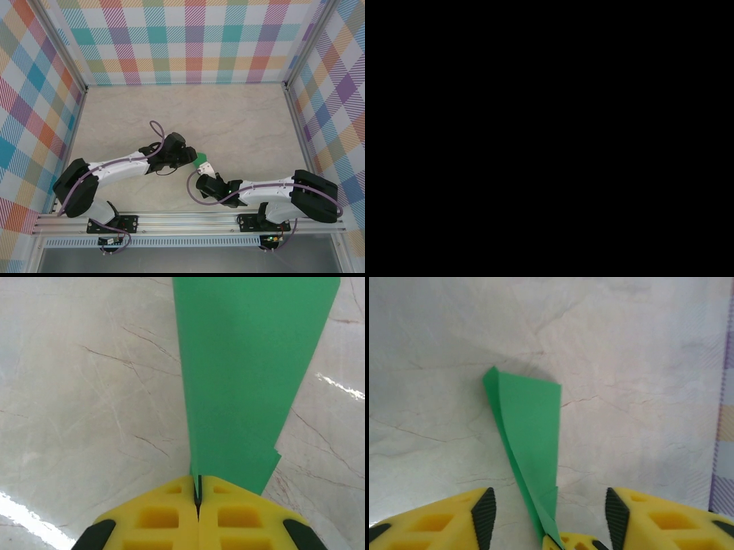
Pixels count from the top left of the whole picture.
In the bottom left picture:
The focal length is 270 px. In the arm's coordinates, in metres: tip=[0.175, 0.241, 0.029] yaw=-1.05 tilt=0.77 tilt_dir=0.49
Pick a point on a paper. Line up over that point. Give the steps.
Paper: pixel (252, 343)
Where the gripper would land: (197, 488)
Offset right in the picture ≈ 0.029 m
Offset up in the picture ≈ 0.068 m
Picture right, in the arm's axes = (cos(yaw), sin(yaw)) = (cos(-1.05), sin(-1.05)) = (0.498, -0.867)
Picture up, in the arm's axes = (-sin(yaw), cos(yaw)) = (0.867, 0.498)
Move = offset right · picture right + offset up · picture up = 0.029 · (0.498, -0.867) + 0.068 · (0.867, 0.498) = (0.073, 0.009) m
New position = tip + move = (0.175, 0.241) + (0.073, 0.009) = (0.248, 0.250) m
Distance to move = √(0.073² + 0.009²) = 0.074 m
Already lined up (within 0.02 m)? 0.074 ≥ 0.02, so no
